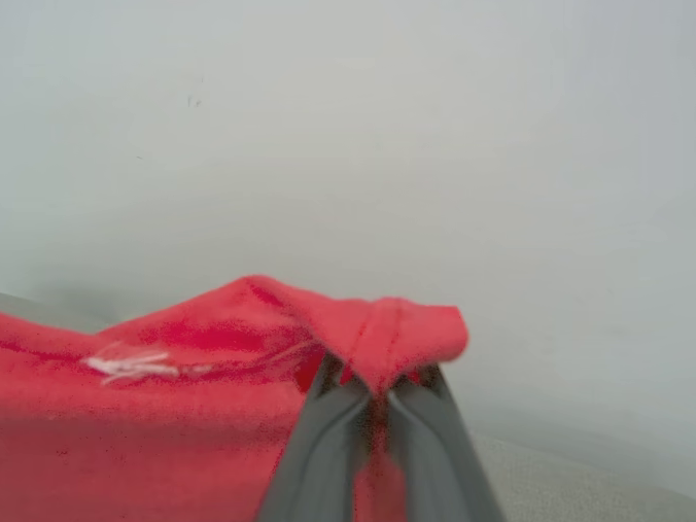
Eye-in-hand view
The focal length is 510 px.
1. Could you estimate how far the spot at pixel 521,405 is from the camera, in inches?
26.4
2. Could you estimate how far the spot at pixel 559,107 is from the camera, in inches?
18.6
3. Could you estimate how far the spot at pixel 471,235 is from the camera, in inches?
22.6
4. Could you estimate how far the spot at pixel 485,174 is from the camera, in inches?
20.9
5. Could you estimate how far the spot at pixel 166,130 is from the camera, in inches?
26.4
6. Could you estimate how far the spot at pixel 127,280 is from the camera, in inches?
34.2
